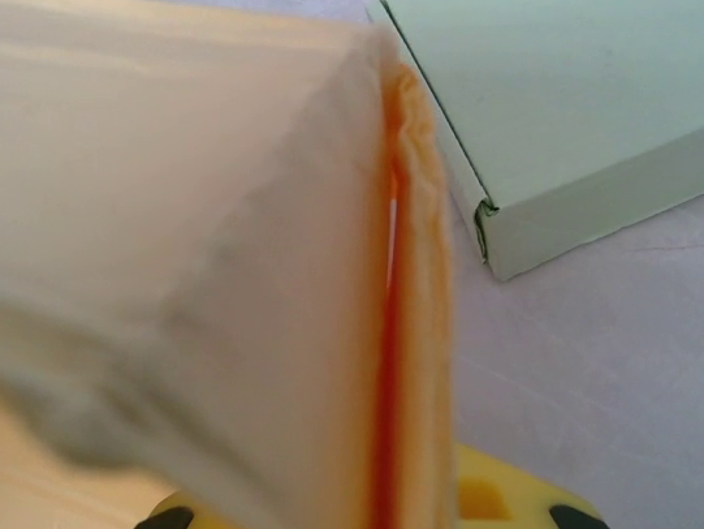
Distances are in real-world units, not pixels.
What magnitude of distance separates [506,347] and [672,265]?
5.8 cm

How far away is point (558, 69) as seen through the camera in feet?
0.496

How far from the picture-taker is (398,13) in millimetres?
180

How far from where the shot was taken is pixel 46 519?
0.186 metres

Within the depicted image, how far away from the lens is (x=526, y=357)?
0.533 feet

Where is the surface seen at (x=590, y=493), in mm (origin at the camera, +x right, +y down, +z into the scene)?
(68, 65, 144)

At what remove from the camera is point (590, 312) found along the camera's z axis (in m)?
0.162

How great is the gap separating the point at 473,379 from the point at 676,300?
67 millimetres

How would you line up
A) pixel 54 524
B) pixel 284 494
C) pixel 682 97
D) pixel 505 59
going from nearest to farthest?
pixel 284 494 → pixel 682 97 → pixel 505 59 → pixel 54 524

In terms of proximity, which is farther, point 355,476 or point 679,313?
point 679,313

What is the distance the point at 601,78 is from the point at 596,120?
1.5cm

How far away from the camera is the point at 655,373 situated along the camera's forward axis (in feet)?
0.492

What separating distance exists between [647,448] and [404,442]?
0.102 m

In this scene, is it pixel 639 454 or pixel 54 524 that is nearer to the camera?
pixel 639 454

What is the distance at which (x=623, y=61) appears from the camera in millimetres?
146

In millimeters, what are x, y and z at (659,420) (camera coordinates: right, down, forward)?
(88, 45, 145)

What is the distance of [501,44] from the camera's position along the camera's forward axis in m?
0.161

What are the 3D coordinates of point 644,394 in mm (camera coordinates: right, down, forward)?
(86, 38, 149)

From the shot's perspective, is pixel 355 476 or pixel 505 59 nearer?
pixel 355 476

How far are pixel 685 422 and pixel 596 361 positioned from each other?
0.028 m

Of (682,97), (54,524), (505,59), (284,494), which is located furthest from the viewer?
(54,524)

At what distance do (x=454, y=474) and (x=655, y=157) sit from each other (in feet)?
0.366

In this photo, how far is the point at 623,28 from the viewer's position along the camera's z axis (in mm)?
150
